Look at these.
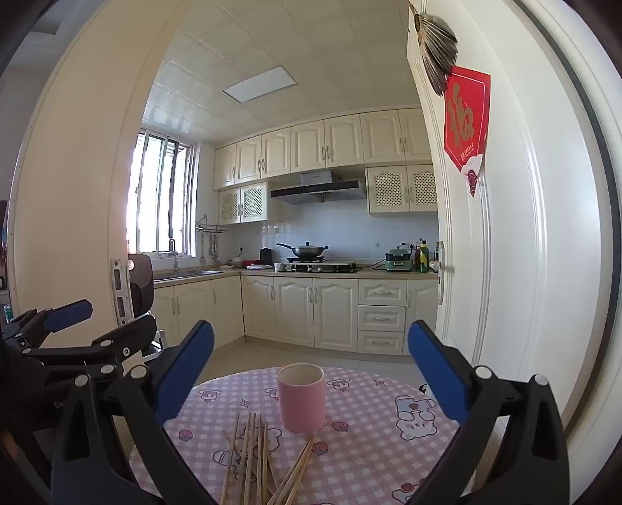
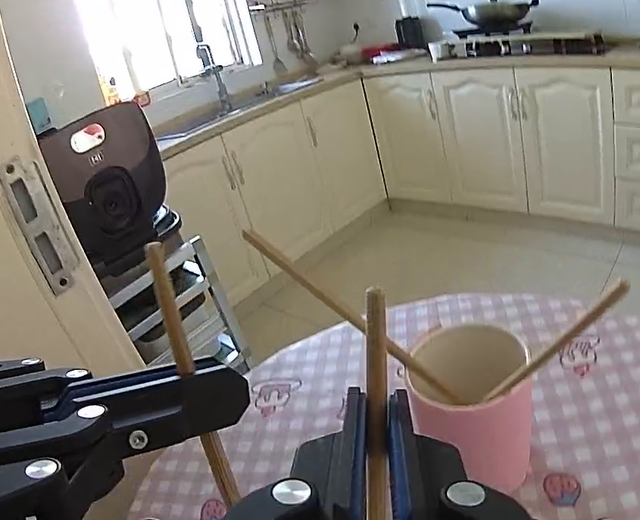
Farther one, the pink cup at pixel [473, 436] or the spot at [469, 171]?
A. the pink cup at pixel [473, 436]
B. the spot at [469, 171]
B
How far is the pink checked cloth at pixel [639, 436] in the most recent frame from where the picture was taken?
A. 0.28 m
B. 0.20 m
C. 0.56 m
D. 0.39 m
A
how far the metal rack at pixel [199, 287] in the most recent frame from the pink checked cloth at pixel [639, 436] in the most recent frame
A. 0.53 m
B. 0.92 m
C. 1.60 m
B
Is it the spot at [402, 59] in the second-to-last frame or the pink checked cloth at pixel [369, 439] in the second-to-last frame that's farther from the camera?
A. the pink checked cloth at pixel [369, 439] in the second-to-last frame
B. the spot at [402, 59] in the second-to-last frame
B
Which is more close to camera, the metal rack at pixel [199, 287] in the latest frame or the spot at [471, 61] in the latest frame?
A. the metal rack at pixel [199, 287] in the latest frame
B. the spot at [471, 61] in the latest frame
A
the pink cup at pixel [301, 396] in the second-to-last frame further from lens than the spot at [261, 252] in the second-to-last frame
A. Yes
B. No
B
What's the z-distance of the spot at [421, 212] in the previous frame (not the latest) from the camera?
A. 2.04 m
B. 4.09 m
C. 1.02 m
A
